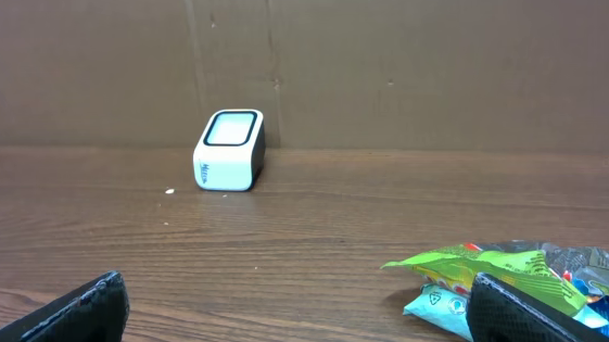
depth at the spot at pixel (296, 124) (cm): 64.5
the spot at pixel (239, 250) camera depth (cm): 40.1
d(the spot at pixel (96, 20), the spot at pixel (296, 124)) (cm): 41.7
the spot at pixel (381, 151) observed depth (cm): 61.6
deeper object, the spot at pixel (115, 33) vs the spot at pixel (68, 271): spot at pixel (115, 33)
